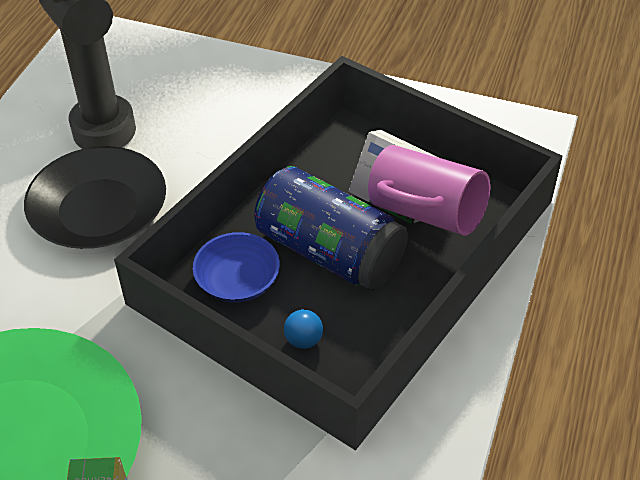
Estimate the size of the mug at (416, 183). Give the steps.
Actual size ≈ 12.8 cm
Edge pixels: (371, 169), (486, 207)
Size in the image = √((486 − 371)² + (207 − 169)²) = 121 px
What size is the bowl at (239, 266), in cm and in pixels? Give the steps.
Actual size ≈ 9.2 cm
Edge pixels: (193, 273), (278, 261)
Size in the image = √((278 − 193)² + (273 − 261)²) = 86 px
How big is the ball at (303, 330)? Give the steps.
Actual size ≈ 3.8 cm
Edge pixels: (303, 310), (303, 348)
Size in the image = 348 − 310 = 38 px
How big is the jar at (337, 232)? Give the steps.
Actual size ≈ 16.5 cm
Edge pixels: (261, 193), (398, 263)
Size in the image = √((398 − 261)² + (263 − 193)²) = 154 px
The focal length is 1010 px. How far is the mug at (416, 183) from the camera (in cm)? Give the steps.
Depth = focal length × actual size / size in the image = 1010 × 12.8 / 121 = 106.8 cm
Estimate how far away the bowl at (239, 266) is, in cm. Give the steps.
Depth = focal length × actual size / size in the image = 1010 × 9.2 / 86 = 108.0 cm
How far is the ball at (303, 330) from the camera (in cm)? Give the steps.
Depth = focal length × actual size / size in the image = 1010 × 3.8 / 38 = 101.0 cm
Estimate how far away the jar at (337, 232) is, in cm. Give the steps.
Depth = focal length × actual size / size in the image = 1010 × 16.5 / 154 = 108.2 cm
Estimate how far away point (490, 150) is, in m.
1.164
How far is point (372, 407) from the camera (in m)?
0.941
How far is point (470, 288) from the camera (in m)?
1.042
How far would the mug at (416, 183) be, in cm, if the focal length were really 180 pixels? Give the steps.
Depth = focal length × actual size / size in the image = 180 × 12.8 / 121 = 19.0 cm
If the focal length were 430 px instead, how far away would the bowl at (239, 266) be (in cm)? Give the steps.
Depth = focal length × actual size / size in the image = 430 × 9.2 / 86 = 46.0 cm
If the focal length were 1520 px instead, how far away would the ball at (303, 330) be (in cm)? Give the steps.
Depth = focal length × actual size / size in the image = 1520 × 3.8 / 38 = 152.0 cm
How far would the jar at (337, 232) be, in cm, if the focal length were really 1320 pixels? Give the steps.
Depth = focal length × actual size / size in the image = 1320 × 16.5 / 154 = 141.4 cm
